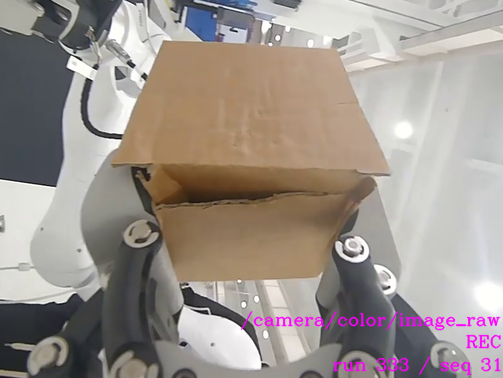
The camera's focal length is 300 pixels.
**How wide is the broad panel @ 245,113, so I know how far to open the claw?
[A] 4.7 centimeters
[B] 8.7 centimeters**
B

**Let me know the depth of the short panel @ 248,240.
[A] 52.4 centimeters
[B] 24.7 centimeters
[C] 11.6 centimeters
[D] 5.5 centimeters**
C

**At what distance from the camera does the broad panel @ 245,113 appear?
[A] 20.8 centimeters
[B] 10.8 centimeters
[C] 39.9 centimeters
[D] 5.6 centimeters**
B

